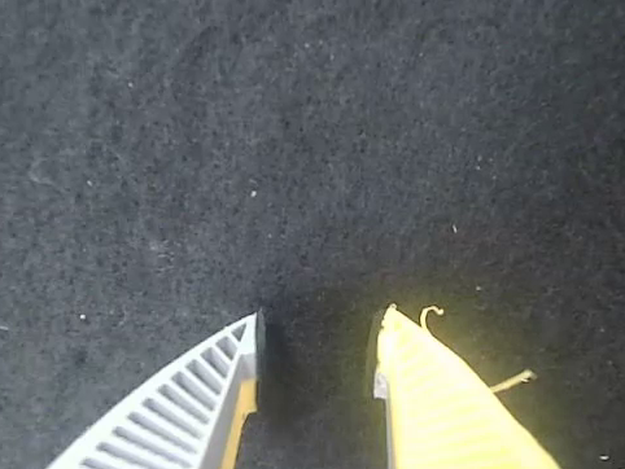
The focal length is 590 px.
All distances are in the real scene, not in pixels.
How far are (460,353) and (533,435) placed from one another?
2.4 centimetres

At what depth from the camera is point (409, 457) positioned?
84 mm

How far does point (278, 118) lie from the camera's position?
0.115m

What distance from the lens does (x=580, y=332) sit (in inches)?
4.65

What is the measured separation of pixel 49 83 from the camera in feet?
0.381

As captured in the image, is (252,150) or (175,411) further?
(252,150)

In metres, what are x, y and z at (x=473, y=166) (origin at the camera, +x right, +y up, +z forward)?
(0.031, 0.013, 0.115)

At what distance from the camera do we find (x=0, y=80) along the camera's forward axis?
4.59 inches

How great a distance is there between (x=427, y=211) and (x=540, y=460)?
0.051 metres

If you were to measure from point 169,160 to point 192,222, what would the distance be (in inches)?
0.51

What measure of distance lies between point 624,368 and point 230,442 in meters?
0.080

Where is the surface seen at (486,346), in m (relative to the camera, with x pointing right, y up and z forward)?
(0.035, -0.023, 0.119)

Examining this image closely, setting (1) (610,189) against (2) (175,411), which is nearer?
(2) (175,411)

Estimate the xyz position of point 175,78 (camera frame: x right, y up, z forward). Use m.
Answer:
(-0.026, 0.030, 0.115)

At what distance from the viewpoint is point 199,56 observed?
0.114 meters

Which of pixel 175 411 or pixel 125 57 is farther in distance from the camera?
pixel 125 57

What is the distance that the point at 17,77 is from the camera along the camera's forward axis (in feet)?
0.382

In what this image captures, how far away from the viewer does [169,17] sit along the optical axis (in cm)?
11.3

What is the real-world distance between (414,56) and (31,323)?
3.67 inches

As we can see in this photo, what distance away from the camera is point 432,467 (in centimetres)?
8.2

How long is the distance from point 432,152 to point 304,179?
0.025m
